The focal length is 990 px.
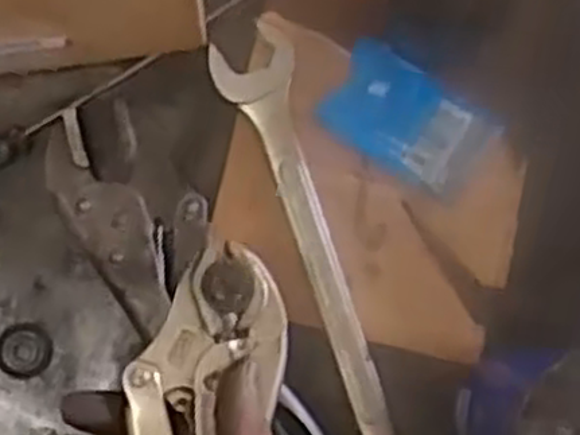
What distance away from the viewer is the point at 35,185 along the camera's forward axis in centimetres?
49.6

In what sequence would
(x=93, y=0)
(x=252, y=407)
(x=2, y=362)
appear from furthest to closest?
1. (x=2, y=362)
2. (x=93, y=0)
3. (x=252, y=407)

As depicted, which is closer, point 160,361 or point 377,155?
point 160,361

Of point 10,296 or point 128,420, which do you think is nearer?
point 128,420

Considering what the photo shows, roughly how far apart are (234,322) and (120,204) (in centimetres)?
12.1

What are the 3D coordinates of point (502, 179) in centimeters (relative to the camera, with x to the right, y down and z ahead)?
(11.0, -2.0, 51.4)

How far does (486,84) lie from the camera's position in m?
0.53

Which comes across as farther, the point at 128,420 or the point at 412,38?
the point at 412,38

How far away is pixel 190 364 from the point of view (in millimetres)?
390

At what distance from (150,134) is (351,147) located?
0.338 ft

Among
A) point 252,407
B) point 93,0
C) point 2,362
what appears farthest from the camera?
point 2,362

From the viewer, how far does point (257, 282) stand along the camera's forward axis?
1.315ft

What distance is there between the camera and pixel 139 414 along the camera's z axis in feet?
1.26

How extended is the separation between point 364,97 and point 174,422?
0.21 m

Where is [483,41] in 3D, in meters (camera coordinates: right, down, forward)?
(0.102, -0.093, 0.527)

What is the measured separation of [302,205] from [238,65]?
0.08 m

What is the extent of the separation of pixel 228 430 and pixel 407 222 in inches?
6.98

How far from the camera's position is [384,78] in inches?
20.35

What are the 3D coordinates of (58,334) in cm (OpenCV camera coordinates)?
(-11.5, 5.8, 49.4)

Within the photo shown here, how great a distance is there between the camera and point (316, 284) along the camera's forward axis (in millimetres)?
501

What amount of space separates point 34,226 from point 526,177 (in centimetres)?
25.4

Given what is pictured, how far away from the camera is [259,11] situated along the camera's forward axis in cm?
52.0

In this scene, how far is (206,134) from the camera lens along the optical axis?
20.19 inches
